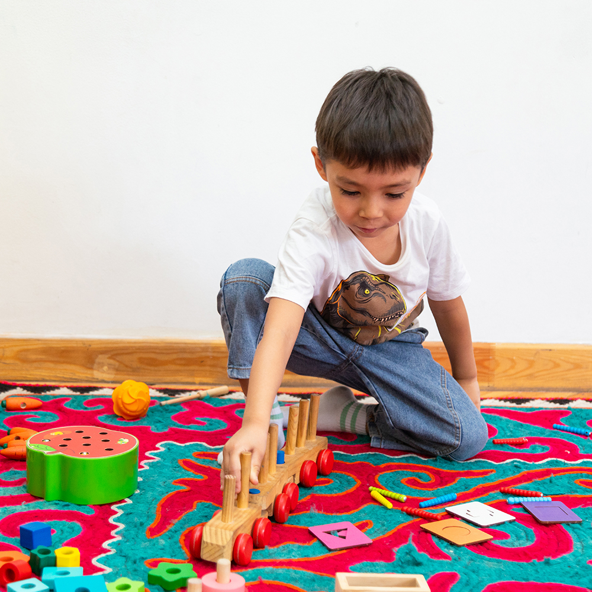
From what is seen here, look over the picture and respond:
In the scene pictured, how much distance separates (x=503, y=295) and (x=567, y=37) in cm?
61

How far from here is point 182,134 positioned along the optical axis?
4.19 feet

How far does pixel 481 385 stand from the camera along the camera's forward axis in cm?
138

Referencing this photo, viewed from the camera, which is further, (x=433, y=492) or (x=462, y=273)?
(x=462, y=273)

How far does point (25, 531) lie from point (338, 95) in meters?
0.68

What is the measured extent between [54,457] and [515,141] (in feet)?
3.85

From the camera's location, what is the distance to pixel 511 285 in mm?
1392

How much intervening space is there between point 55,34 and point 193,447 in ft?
3.07

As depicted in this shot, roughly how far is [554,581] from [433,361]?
499 mm

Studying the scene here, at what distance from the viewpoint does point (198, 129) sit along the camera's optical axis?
4.19ft

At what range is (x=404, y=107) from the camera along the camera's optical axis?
790 mm

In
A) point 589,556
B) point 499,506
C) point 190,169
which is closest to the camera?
point 589,556

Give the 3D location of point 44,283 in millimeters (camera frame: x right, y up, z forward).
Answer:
(-576, 28, 1310)

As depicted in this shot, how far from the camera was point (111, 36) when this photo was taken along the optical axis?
4.07 ft

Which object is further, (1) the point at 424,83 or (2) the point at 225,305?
(1) the point at 424,83

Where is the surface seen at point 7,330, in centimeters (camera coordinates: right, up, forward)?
(-66, -8, 132)

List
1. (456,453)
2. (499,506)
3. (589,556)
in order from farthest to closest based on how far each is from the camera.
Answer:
(456,453) > (499,506) > (589,556)

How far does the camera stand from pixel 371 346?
101 centimetres

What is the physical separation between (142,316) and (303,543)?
81cm

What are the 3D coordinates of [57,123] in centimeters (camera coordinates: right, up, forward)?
(-53, 38, 126)

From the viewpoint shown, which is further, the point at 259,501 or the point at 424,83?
the point at 424,83

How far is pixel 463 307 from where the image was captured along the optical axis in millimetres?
1062

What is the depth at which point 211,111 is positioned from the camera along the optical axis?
50.3 inches
